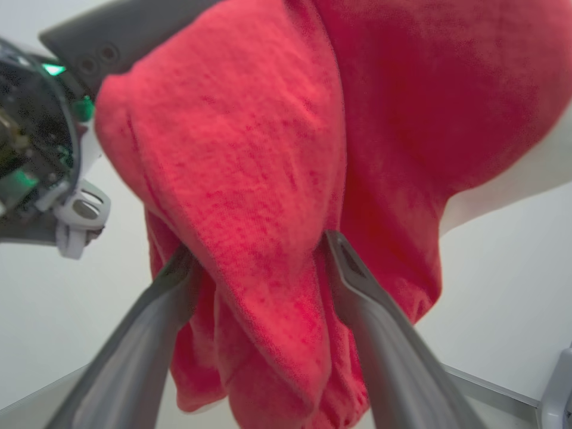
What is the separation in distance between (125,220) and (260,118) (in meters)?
0.710

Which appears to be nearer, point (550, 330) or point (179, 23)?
point (179, 23)

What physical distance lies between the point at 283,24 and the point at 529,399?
973 millimetres

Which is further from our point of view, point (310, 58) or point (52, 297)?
point (52, 297)

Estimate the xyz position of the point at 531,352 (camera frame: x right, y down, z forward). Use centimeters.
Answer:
(55.1, 31.1, 69.5)

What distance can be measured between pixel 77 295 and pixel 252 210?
0.748 m

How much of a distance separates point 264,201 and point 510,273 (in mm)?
801

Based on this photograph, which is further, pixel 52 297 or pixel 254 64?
pixel 52 297

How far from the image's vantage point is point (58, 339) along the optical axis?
0.614 metres

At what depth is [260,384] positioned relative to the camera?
9.8 centimetres

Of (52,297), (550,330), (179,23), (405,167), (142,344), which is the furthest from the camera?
(550,330)

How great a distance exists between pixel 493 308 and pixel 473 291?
53 mm

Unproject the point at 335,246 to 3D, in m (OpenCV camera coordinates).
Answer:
(0.016, 0.011, 0.100)

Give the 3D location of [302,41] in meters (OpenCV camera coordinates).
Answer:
(0.005, -0.054, 0.092)

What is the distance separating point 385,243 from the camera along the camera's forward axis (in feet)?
0.414

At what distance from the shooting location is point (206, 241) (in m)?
0.074

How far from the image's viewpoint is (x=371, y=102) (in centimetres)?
10.7

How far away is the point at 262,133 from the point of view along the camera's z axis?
0.084 m

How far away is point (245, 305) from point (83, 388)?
41 mm

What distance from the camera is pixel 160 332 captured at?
0.229 feet

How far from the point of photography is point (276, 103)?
85mm

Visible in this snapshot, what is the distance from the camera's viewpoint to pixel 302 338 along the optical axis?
0.308 feet

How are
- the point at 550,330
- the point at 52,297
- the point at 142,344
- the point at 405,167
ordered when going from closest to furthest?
1. the point at 142,344
2. the point at 405,167
3. the point at 52,297
4. the point at 550,330
